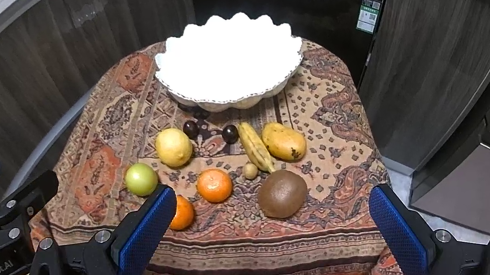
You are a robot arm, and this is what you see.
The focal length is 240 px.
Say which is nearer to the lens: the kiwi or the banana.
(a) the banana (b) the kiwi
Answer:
(b)
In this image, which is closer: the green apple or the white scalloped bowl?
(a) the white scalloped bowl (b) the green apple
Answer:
(b)
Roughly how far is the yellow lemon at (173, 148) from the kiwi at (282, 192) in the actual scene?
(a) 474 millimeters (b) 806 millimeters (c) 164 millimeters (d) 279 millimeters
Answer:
(c)
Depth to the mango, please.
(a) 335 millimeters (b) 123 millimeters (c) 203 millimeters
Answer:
(a)
